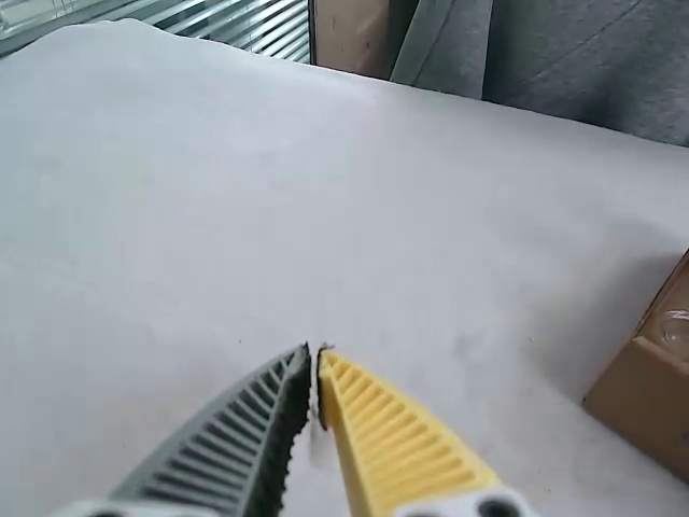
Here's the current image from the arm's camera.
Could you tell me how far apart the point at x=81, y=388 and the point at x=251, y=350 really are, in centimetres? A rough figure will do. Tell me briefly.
Measured in 3D, the distance from the point at x=81, y=388 to the point at x=251, y=350 is 7 centimeters.

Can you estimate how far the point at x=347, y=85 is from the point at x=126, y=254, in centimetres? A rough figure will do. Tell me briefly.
The straight-line distance between the point at x=126, y=254 and the point at x=347, y=85 is 22 centimeters.

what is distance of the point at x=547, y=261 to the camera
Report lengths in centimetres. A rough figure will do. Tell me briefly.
Seen from the camera, the point at x=547, y=261 lies at a depth of 26 centimeters.

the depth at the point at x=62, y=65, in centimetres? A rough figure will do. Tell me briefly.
The distance between the lens and the point at x=62, y=65 is 36 centimeters.

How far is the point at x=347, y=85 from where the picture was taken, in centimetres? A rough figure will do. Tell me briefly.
From where the picture was taken, the point at x=347, y=85 is about 37 centimeters away.

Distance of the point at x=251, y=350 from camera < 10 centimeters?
no

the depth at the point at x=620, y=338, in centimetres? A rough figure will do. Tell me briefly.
Looking through the camera, the point at x=620, y=338 is about 23 centimeters away.

